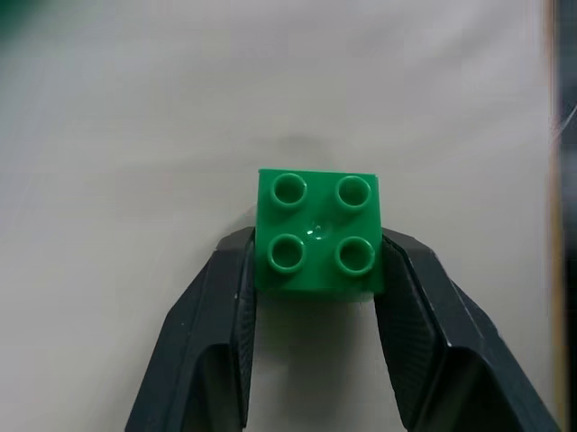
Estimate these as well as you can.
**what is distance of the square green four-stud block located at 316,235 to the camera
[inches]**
3.5in

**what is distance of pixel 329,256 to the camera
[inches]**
3.5in

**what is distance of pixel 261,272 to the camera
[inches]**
3.5in

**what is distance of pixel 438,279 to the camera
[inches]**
2.8in

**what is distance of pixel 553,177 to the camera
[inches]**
5.0in

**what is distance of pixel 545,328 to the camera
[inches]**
4.2in

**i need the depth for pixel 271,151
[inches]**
4.8in

